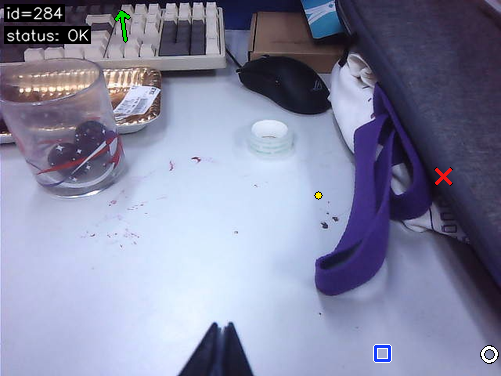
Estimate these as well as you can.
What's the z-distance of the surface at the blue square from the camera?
Approx. 20.5 cm
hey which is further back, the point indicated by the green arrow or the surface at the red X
The point indicated by the green arrow
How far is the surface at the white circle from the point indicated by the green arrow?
Approx. 58.1 cm
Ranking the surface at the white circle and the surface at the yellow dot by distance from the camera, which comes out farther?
The surface at the yellow dot
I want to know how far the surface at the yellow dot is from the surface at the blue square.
Approx. 13.4 cm
